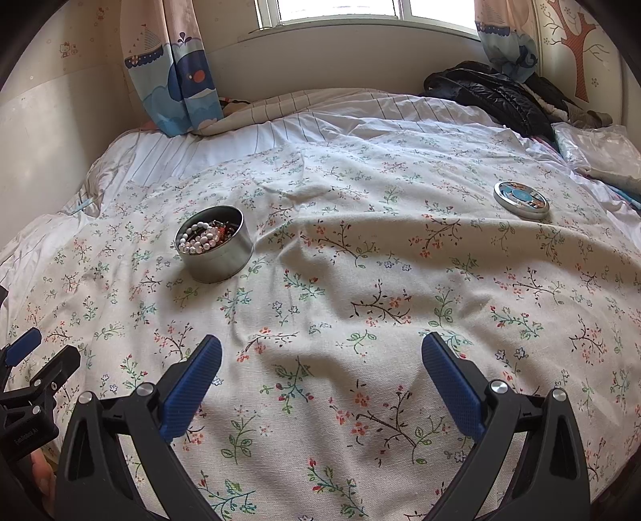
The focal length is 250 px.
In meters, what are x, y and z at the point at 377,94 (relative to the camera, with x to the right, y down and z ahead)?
(0.193, -0.604, 0.684)

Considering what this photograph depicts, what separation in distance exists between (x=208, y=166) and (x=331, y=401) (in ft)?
2.166

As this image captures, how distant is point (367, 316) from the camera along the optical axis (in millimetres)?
217

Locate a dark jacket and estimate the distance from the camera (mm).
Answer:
[488,95], 535 mm

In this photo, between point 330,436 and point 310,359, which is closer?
point 330,436

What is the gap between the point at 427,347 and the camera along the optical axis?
0.346 ft

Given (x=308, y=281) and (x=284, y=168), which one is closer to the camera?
(x=308, y=281)

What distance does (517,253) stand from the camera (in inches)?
8.20

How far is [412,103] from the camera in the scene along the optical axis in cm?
62.3

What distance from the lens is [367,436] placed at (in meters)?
0.127

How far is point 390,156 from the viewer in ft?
1.304

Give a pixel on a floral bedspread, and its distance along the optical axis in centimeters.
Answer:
(360, 280), 23.2 centimeters

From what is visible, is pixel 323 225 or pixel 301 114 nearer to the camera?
pixel 323 225

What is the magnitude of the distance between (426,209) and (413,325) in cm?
16.5

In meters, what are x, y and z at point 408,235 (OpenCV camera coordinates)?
(0.091, -0.036, 0.246)

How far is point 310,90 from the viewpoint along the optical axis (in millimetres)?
811

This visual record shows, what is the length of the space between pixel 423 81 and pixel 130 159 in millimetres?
1258

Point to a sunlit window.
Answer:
[332,10]

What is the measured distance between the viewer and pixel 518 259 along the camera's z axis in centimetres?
20.6

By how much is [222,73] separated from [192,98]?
21.8cm
